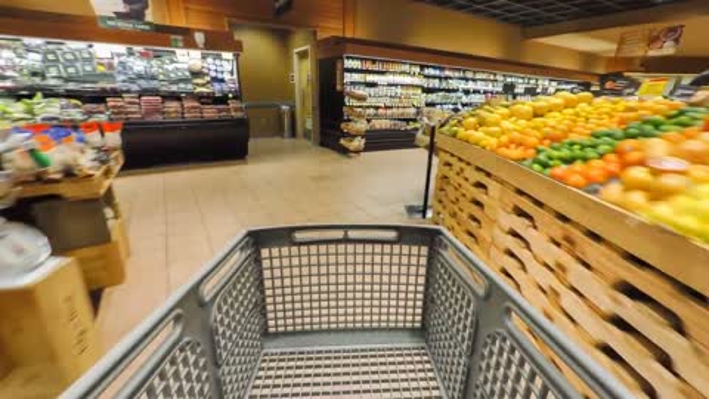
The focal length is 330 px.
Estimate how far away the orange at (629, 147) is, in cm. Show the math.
Endpoints: (615, 149), (641, 144)
Physical size ≈ 11.5 cm
Size in the image = √((641 - 615)² + (149 - 144)²) = 26 px
Depth = focal length × physical size / size in the image = 330 × 11.5 / 26 = 146.0 cm
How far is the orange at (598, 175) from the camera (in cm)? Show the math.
Endpoints: (587, 173), (610, 173)
Physical size ≈ 9.6 cm
Size in the image = 610 - 587 = 23 px
Depth = focal length × physical size / size in the image = 330 × 9.6 / 23 = 137.7 cm
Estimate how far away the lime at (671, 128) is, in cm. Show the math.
Endpoints: (662, 129), (682, 127)
Physical size ≈ 9.6 cm
Size in the image = √((682 - 662)² + (129 - 127)²) = 20 px
Depth = focal length × physical size / size in the image = 330 × 9.6 / 20 = 158.4 cm
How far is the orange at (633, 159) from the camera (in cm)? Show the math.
Endpoints: (622, 160), (645, 156)
Physical size ≈ 9.1 cm
Size in the image = √((645 - 622)² + (160 - 156)²) = 23 px
Depth = focal length × physical size / size in the image = 330 × 9.1 / 23 = 130.6 cm
